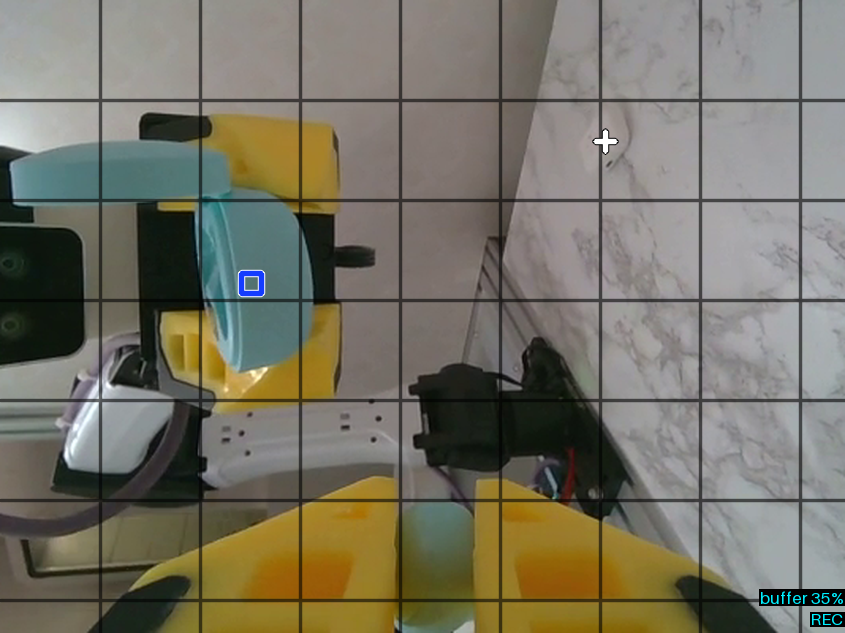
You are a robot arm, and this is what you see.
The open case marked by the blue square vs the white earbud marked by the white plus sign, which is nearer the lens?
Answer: The open case
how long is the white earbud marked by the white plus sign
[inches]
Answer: 2.3in
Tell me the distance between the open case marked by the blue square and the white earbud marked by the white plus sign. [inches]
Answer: 17.6in
